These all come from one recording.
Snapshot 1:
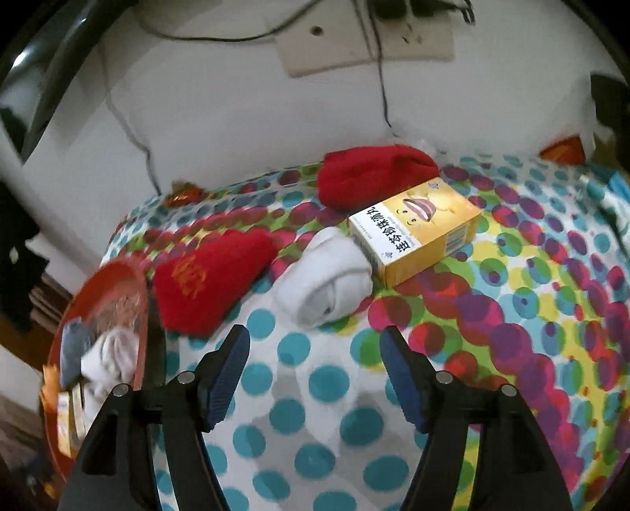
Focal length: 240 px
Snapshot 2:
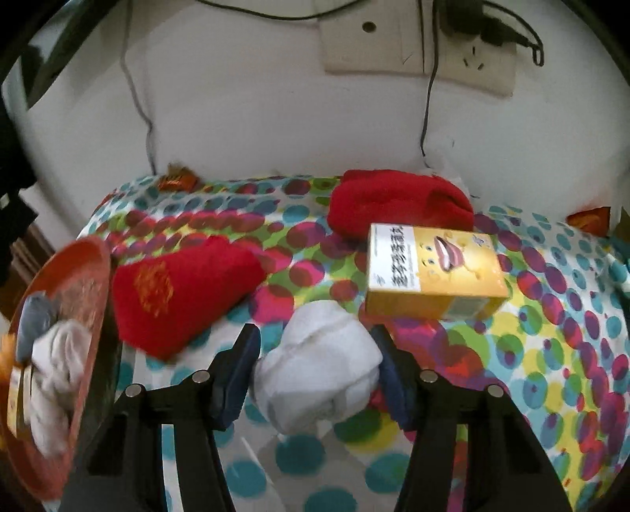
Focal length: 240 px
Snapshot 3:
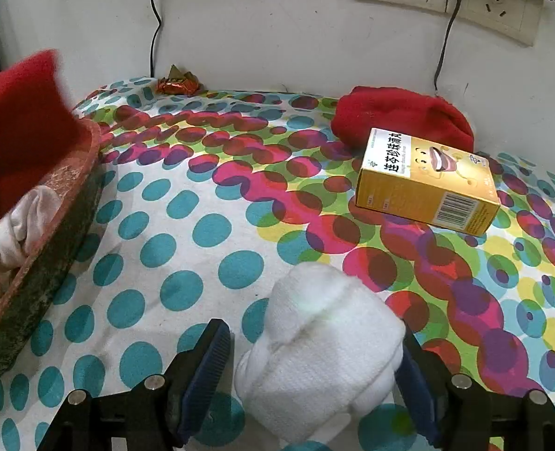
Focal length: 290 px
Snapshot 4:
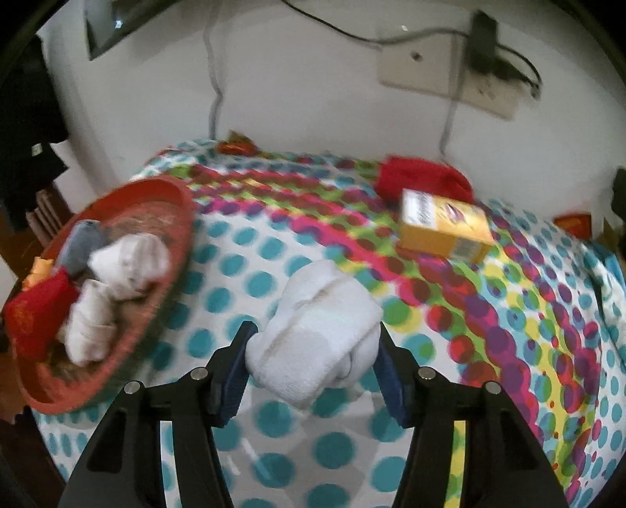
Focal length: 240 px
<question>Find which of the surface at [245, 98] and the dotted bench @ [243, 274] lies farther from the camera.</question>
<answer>The surface at [245, 98]</answer>
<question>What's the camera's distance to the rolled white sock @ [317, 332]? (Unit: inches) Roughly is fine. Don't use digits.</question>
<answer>Three inches</answer>
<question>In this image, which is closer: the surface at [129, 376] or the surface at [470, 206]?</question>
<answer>The surface at [129, 376]</answer>
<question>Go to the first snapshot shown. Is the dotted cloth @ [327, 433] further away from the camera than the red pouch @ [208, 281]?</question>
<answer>No</answer>
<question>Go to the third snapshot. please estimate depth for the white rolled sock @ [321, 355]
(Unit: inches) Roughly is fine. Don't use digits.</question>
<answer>Three inches</answer>
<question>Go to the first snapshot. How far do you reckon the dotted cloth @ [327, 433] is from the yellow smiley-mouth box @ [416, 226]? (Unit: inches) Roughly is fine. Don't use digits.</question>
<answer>Five inches</answer>
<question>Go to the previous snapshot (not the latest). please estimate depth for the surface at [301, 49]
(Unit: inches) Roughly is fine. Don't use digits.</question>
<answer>Ten inches</answer>
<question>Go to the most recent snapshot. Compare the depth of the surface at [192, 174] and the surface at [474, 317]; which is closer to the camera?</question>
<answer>The surface at [474, 317]</answer>
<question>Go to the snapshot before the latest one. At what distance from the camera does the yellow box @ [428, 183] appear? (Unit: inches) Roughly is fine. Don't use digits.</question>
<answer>Five inches</answer>
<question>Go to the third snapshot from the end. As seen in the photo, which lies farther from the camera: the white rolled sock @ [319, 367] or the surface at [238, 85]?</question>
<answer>The surface at [238, 85]</answer>
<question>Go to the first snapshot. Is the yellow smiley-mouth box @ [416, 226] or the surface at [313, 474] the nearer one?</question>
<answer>The surface at [313, 474]</answer>
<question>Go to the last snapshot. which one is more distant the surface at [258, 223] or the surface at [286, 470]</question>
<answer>The surface at [258, 223]</answer>
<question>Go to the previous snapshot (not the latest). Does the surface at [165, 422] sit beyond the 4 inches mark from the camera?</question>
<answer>No</answer>
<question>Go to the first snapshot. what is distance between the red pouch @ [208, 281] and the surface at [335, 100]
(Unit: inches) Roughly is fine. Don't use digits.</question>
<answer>Eight inches</answer>
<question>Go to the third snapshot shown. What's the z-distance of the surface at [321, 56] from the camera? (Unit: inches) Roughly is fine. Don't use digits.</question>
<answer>Ten inches</answer>
